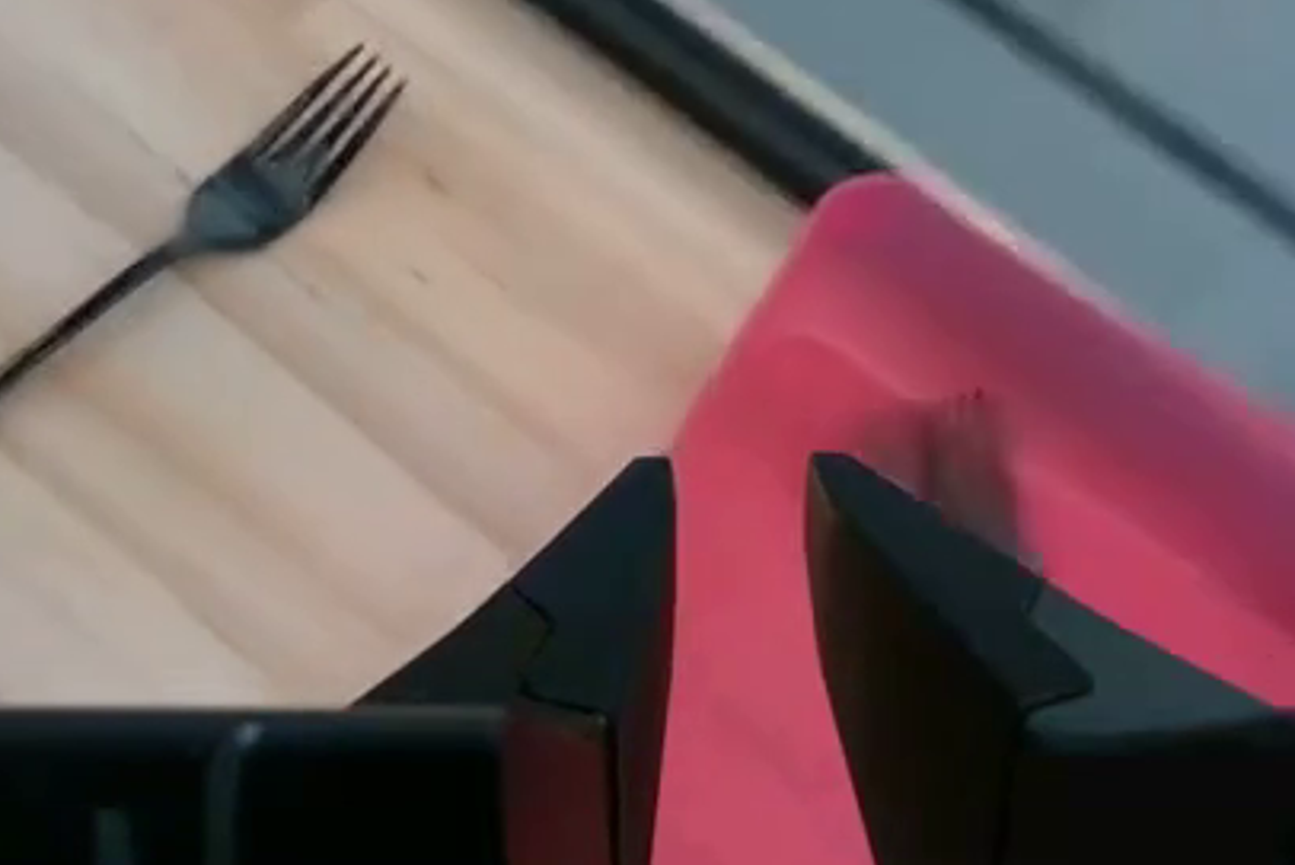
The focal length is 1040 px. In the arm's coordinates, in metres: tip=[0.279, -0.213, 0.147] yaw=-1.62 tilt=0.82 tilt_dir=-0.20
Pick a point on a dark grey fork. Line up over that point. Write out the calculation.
Dark grey fork: at (282, 170)
Spot straight below the gripper: (596, 675)
Gap right in the image ≈ -0.090 m
Gap up in the image ≈ 0.126 m
Image right, in the arm's axes = (cos(yaw), sin(yaw)) = (cos(-1.62), sin(-1.62)) = (-0.049, -0.999)
Image up, in the arm's axes = (-sin(yaw), cos(yaw)) = (0.999, -0.049)
Move = gap right × image right + gap up × image up = -0.090 × (-0.049, -0.999) + 0.126 × (0.999, -0.049) = (0.130, 0.084) m
New position = tip + move = (0.279, -0.213) + (0.130, 0.084) = (0.409, -0.129) m
Length of the move = √(0.130² + 0.084²) = 0.155 m
Lined up to begin with (within 0.02 m)? 0.155 ≥ 0.02, so no
